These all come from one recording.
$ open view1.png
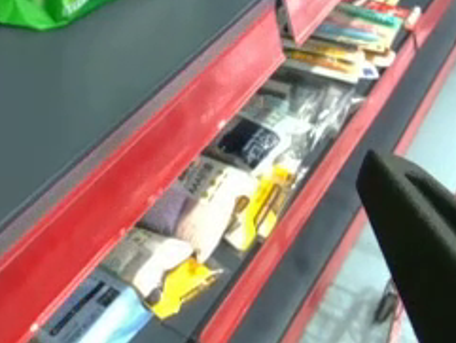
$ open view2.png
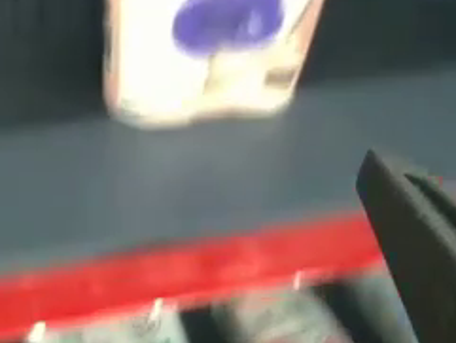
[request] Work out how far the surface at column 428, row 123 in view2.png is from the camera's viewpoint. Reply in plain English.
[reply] From where the picture was taken, the surface at column 428, row 123 in view2.png is about 52.6 cm away.
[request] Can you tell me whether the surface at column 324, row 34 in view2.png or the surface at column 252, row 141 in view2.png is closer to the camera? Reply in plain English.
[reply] Weighing the surface at column 324, row 34 in view2.png against the surface at column 252, row 141 in view2.png for camera distance, the nearer is the surface at column 252, row 141 in view2.png.
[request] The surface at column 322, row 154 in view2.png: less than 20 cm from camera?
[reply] no
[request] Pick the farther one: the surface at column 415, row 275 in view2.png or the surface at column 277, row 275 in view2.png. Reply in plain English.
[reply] Looking at the surface at column 415, row 275 in view2.png and the surface at column 277, row 275 in view2.png, the one further back is the surface at column 277, row 275 in view2.png.
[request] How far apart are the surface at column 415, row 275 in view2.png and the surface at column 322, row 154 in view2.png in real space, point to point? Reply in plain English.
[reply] In the real scene, the surface at column 415, row 275 in view2.png and the surface at column 322, row 154 in view2.png are separated by 36.1 cm, point to point.
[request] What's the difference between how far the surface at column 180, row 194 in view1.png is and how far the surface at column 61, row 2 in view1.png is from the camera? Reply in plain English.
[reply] Measured from the camera, the surface at column 180, row 194 in view1.png sits behind the surface at column 61, row 2 in view1.png by 42.4 cm.
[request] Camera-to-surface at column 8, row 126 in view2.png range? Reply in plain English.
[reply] The surface at column 8, row 126 in view2.png sits 45.5 cm from the camera.
